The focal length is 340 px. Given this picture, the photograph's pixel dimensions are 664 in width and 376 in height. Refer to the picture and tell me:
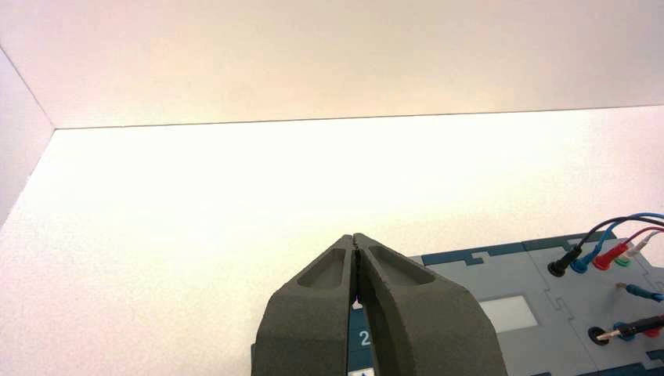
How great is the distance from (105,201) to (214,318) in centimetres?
18.6

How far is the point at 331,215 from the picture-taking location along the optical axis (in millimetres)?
358

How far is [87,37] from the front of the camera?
1.180 feet

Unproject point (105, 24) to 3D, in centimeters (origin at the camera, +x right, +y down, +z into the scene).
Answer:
(-23.7, -17.3, 35.3)

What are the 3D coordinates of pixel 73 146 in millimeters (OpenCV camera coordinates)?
(-313, -52, 408)

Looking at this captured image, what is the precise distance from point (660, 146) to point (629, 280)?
297mm

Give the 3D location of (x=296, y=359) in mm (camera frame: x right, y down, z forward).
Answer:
(-7, 35, 69)

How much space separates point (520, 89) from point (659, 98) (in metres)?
0.25

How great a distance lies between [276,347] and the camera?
70mm

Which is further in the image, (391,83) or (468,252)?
(391,83)

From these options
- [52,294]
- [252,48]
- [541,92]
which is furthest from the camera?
[541,92]

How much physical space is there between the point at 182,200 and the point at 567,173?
45.9 centimetres

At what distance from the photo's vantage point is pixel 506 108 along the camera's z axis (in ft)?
1.64

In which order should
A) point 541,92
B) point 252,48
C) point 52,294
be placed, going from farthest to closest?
point 541,92
point 252,48
point 52,294

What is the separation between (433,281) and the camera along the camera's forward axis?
8.9cm

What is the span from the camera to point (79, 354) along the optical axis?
0.854ft

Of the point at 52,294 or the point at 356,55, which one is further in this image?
the point at 356,55

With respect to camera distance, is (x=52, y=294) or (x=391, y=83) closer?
(x=52, y=294)

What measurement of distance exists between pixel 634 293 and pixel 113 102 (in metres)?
0.56

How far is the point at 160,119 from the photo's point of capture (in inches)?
17.28

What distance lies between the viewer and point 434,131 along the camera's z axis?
1.508 ft

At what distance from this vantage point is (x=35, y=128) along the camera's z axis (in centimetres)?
39.6

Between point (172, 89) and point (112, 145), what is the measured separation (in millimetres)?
101
